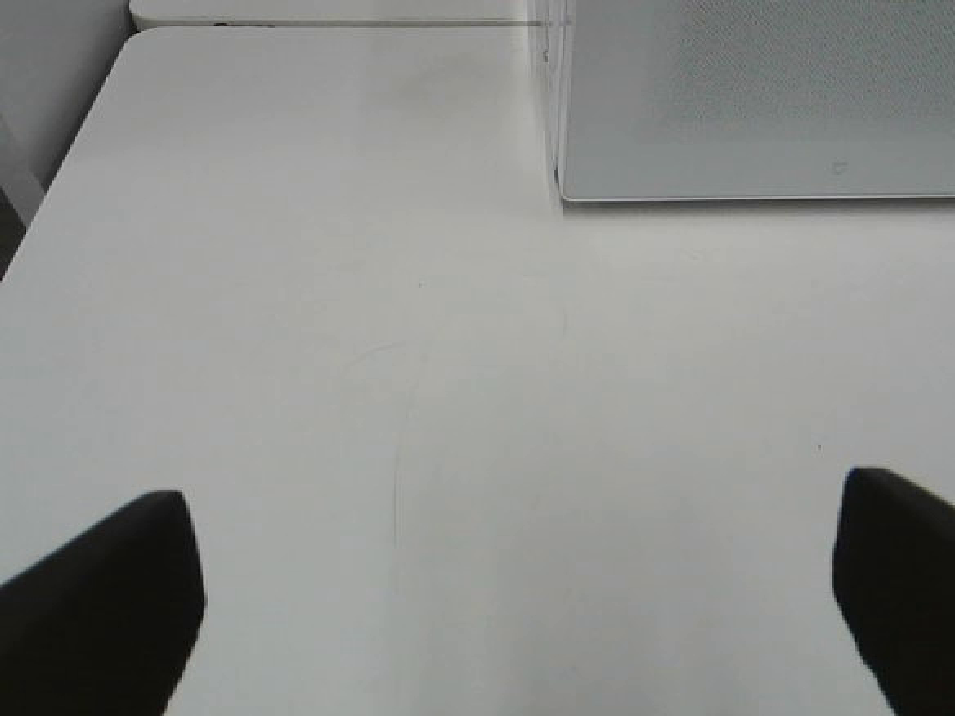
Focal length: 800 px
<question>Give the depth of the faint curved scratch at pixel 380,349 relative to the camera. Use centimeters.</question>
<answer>~46.4 cm</answer>
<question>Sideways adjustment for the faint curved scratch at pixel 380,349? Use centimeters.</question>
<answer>7.6 cm to the left</answer>
